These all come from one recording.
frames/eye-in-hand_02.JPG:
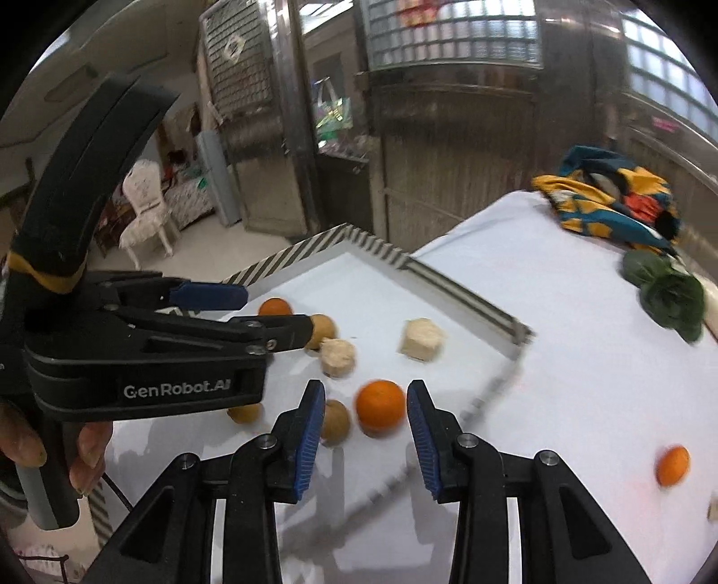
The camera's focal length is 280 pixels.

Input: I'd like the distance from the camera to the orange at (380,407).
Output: Maybe 151 millimeters.
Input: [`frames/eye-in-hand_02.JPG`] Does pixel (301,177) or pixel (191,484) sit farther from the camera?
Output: Pixel (301,177) is further.
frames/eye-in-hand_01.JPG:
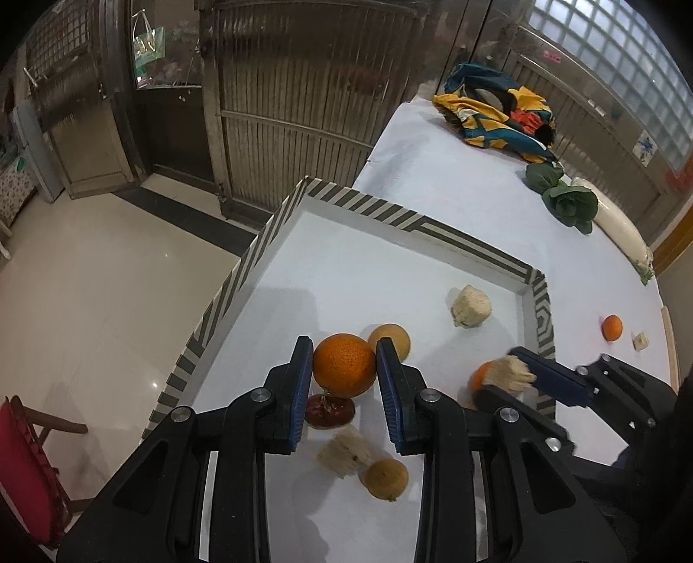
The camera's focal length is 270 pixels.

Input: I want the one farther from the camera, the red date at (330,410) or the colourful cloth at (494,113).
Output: Probably the colourful cloth.
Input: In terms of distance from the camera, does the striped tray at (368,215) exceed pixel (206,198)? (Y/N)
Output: N
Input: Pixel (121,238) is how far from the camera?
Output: 1059 millimeters, roughly.
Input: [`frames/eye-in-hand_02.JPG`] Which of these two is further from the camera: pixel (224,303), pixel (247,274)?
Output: Probably pixel (247,274).
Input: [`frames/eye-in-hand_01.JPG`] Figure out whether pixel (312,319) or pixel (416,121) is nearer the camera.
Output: That's pixel (312,319).
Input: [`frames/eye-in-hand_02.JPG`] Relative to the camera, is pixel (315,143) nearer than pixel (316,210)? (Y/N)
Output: Y
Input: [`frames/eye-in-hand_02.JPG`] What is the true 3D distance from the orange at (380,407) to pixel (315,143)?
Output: I get 1874 millimeters.
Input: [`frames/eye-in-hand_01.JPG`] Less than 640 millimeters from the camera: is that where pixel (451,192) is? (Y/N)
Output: Y
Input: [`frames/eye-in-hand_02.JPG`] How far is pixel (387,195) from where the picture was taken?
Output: Maybe 1068 millimeters.
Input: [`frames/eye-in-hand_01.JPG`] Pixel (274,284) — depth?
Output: I'd estimate 182 millimeters.
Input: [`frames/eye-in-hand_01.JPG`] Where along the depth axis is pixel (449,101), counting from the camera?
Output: Looks like 347 millimeters.
